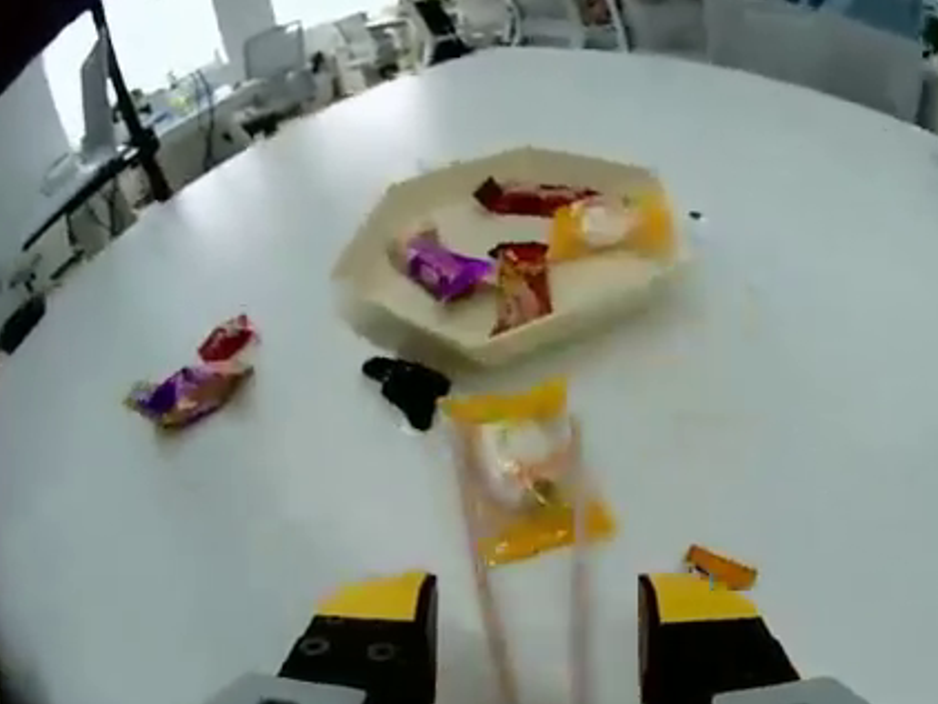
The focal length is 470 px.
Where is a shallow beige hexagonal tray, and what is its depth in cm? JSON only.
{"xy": [414, 198], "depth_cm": 32.2}
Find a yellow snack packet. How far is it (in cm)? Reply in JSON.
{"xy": [599, 225], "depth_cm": 26.8}
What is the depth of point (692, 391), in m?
0.207
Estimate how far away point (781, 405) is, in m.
0.197
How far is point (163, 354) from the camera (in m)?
0.267
